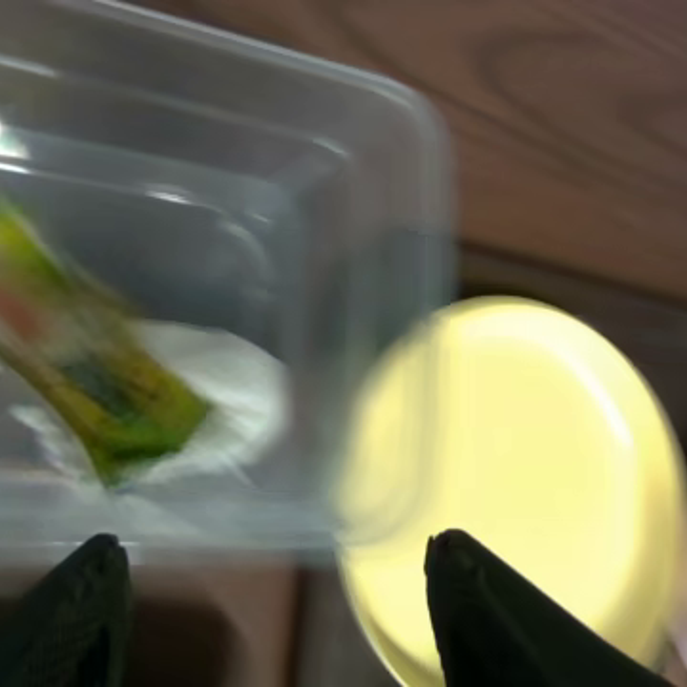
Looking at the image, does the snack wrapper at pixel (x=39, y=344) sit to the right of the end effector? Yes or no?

no

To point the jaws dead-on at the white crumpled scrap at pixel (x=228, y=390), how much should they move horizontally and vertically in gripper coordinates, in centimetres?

left by 1.5 centimetres / down by 3.7 centimetres

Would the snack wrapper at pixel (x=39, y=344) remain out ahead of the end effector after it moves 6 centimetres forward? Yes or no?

yes

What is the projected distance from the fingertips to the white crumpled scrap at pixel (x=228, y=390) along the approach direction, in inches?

about 4.6 inches

